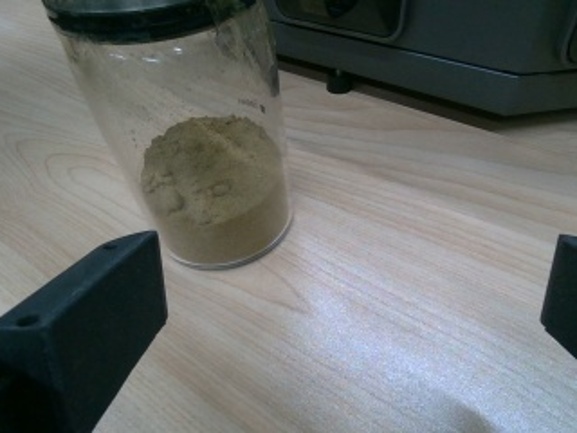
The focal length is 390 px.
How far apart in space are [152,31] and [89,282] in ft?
0.244

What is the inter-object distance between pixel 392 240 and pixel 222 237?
77 millimetres

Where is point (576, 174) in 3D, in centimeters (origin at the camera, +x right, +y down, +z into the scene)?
(15.6, -2.3, 20.0)

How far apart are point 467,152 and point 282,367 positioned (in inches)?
6.40

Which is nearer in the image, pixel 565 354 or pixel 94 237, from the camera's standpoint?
pixel 565 354

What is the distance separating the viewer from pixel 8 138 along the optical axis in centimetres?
27.9

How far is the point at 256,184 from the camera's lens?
156mm

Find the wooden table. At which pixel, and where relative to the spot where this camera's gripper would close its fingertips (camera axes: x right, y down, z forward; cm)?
(440, 271), offset (4.9, 1.7, 5.4)

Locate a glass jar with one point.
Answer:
(206, 145)

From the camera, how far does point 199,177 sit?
5.69 inches

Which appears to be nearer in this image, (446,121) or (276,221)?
(276,221)

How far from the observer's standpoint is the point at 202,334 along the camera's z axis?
0.155 m

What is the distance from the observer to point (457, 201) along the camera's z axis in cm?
19.4

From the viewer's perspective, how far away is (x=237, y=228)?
16.4 centimetres

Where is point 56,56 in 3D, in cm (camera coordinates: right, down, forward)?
(-21.7, -15.0, 38.3)

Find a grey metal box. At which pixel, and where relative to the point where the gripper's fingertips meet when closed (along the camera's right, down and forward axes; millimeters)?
(494, 55), offset (94, -93, 91)

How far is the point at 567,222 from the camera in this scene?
177mm

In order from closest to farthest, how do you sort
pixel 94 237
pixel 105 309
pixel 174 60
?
pixel 105 309 → pixel 174 60 → pixel 94 237

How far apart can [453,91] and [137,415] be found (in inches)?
9.00

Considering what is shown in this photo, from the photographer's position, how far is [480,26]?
0.650 feet
